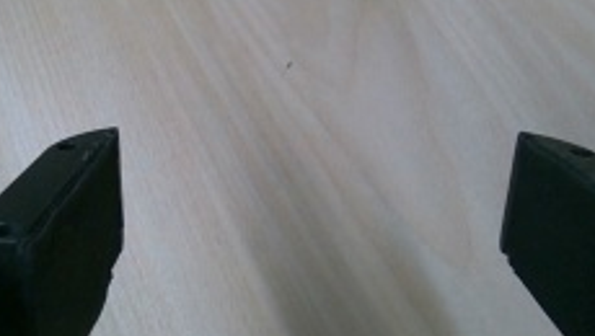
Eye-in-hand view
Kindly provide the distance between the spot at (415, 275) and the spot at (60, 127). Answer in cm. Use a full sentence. A string stretched from the spot at (415, 275) to the spot at (60, 127) would measure 11 cm.
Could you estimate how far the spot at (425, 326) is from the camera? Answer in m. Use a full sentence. The spot at (425, 326) appears at a camera distance of 0.14 m.
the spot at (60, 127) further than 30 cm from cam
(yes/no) No.
